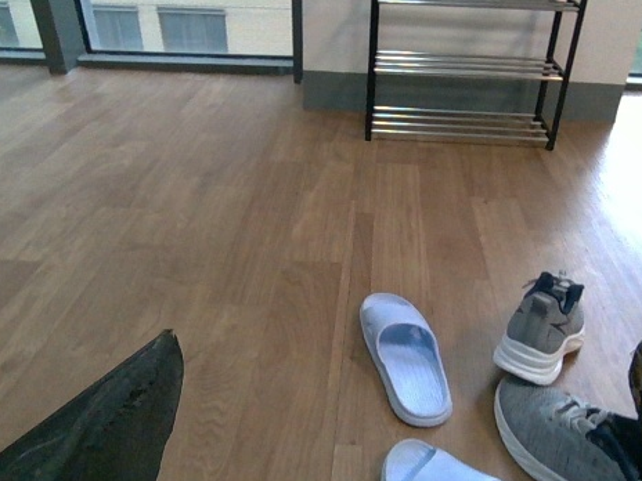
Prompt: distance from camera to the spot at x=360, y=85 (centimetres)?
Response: around 159.9 cm

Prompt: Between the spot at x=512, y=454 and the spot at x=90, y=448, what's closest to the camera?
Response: the spot at x=90, y=448

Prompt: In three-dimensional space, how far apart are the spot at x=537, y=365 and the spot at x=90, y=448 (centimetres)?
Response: around 71.3 cm

